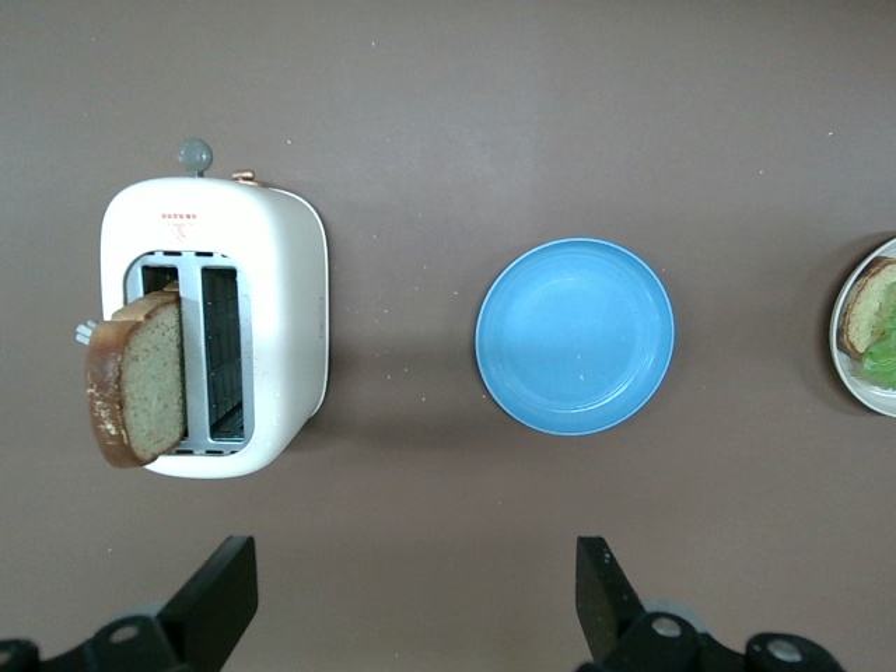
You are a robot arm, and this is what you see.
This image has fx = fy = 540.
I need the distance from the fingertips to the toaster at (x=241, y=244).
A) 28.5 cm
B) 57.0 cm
A
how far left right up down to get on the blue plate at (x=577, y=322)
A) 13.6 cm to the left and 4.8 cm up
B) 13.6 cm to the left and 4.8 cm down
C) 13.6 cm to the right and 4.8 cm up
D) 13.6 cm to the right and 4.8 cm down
C
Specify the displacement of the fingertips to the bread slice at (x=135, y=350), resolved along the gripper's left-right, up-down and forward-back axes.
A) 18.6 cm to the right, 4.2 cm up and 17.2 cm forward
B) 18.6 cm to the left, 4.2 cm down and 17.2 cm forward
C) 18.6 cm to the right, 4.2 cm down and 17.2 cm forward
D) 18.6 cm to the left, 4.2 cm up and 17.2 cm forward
D
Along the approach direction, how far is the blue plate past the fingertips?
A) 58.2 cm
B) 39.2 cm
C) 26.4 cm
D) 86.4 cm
B
